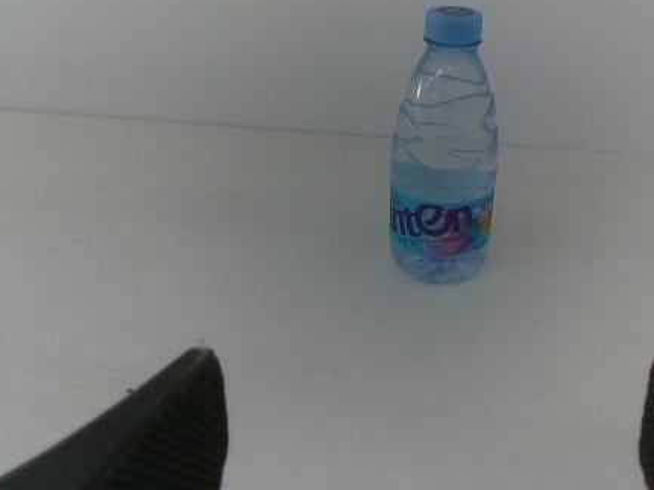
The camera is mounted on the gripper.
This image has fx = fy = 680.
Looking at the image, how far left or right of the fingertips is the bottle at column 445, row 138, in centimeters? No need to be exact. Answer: It comes to 2 cm to the right.
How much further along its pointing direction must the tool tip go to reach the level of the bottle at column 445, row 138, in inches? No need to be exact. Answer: 11 in ahead.
